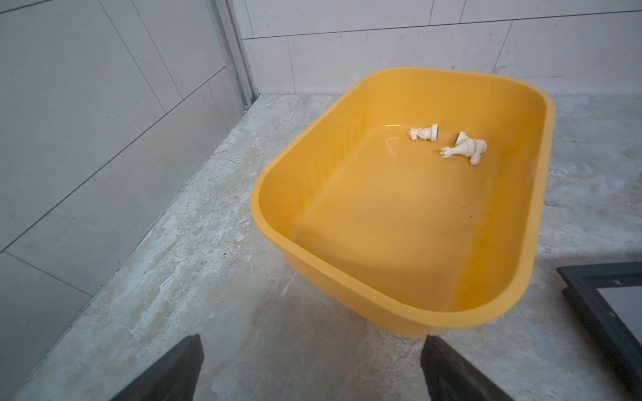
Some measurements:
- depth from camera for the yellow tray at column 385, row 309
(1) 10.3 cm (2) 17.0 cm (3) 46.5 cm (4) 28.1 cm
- (1) 10.3 cm
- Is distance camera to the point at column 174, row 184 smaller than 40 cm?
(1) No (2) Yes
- (2) Yes
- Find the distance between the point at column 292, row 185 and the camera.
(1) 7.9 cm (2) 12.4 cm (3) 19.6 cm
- (3) 19.6 cm
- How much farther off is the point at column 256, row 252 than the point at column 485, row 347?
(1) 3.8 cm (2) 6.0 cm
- (2) 6.0 cm
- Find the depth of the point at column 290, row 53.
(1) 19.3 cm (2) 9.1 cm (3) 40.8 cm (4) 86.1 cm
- (3) 40.8 cm
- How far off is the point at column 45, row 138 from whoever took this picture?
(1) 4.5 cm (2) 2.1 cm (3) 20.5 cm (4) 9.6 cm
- (3) 20.5 cm
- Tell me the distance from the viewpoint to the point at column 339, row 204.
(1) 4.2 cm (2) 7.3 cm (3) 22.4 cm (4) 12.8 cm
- (3) 22.4 cm
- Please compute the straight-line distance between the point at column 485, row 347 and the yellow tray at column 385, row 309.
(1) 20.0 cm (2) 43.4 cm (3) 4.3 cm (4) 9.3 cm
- (4) 9.3 cm
